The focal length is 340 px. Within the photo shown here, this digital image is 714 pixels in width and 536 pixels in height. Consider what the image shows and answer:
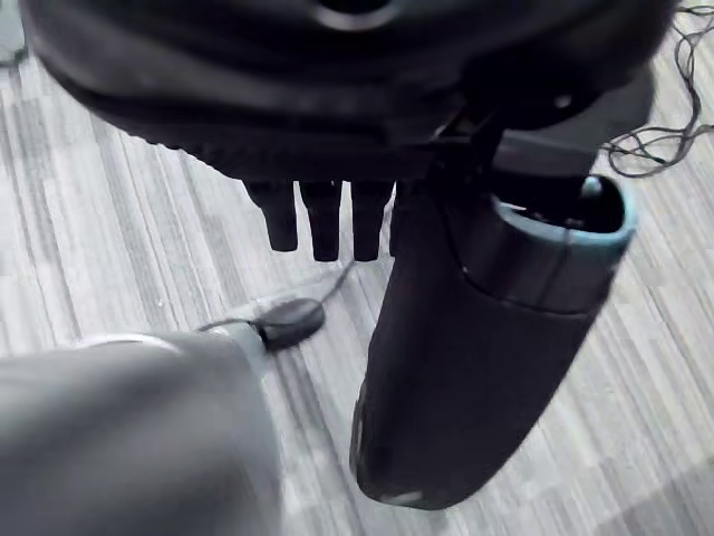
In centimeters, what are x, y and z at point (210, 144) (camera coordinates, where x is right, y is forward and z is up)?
(-2.6, 5.3, 2.1)

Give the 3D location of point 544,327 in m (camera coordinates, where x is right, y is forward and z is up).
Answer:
(0.034, 0.067, -0.009)

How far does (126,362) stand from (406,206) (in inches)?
7.40

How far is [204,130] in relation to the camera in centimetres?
4.9

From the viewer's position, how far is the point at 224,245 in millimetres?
585

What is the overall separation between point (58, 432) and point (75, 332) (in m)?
0.542

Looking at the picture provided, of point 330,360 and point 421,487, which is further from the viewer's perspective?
point 330,360

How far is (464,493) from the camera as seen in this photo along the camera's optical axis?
0.465ft

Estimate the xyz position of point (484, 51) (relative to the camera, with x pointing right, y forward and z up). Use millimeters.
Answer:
(13, 40, 27)

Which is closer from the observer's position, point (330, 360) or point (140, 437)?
point (140, 437)

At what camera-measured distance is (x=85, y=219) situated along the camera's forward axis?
57.4 centimetres

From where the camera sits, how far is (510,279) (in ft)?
0.201

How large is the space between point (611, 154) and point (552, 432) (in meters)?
0.607

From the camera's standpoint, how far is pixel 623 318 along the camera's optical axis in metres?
0.682

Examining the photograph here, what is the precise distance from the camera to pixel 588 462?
0.616 meters

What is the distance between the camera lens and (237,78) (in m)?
0.043

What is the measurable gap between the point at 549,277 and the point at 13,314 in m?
0.775

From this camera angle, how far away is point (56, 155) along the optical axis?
23.16 inches

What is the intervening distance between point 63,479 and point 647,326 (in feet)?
2.882

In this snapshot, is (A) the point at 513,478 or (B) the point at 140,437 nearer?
(B) the point at 140,437

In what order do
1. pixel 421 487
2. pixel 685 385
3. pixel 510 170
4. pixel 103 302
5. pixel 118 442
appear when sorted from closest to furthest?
pixel 510 170
pixel 421 487
pixel 118 442
pixel 103 302
pixel 685 385

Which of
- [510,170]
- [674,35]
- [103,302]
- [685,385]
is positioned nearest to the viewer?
[510,170]

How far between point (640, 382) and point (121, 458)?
2.714 ft
